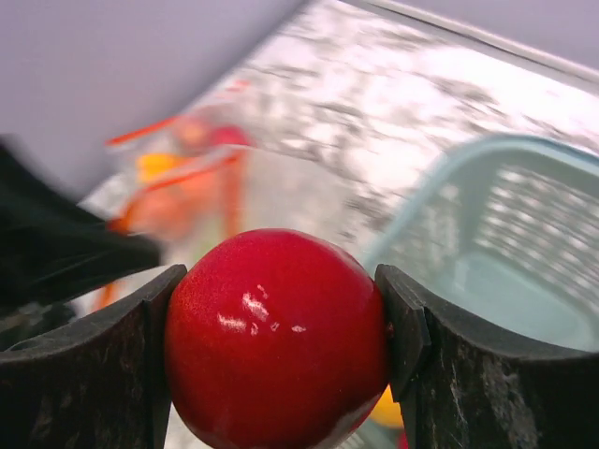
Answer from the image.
Q: what is distance between the glossy red fruit at pixel (278, 340) and point (220, 285)
[inches]
A: They're about 1 inch apart.
Q: Tell me the distance from the viewpoint to point (284, 349). [inches]
A: It's about 4 inches away.
Q: Could you estimate how far the glossy red fruit at pixel (278, 340) is from the camera, in inches?
A: The depth is 4 inches.
Q: Say which is more distant from the camera: point (2, 193) or point (72, 93).
A: That's point (72, 93).
